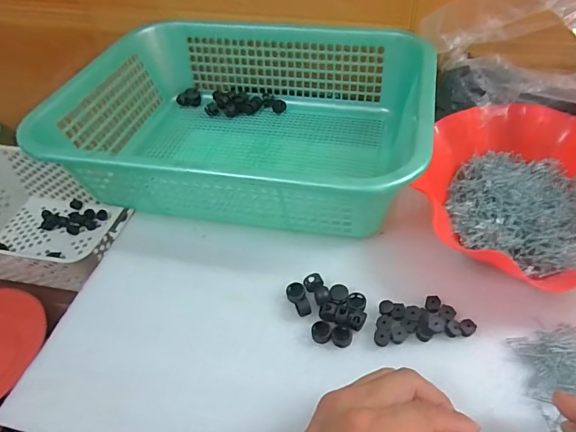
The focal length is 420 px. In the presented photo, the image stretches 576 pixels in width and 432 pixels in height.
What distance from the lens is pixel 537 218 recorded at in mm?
389

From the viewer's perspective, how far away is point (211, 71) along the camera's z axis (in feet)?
2.02

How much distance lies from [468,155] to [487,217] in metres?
0.08

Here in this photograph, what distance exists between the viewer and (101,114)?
20.56 inches

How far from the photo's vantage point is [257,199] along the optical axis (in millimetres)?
396

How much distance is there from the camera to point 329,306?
358 millimetres

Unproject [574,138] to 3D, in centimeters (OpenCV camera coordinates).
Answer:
(30.2, -8.1, 42.2)

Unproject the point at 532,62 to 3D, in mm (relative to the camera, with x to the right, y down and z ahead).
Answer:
(299, -187, 495)

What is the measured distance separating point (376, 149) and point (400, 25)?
0.16 meters

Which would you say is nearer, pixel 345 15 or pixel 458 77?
pixel 458 77

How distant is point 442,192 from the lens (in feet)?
1.39

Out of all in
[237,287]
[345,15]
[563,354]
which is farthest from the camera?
[345,15]

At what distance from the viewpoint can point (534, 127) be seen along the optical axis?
0.44 metres

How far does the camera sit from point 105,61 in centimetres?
53.3

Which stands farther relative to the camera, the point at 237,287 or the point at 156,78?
the point at 156,78

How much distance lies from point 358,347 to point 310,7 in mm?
429

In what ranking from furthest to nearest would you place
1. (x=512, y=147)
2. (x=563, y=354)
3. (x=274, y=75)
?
(x=274, y=75), (x=512, y=147), (x=563, y=354)

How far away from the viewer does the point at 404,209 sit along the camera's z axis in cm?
44.9

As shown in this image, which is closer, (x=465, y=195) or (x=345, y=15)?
(x=465, y=195)

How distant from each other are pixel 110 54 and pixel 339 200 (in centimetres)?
35.8

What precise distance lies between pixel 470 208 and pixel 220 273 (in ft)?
0.83

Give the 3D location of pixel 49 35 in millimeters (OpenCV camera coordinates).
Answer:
(-652, -496, 1240)

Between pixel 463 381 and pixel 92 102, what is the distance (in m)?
0.49
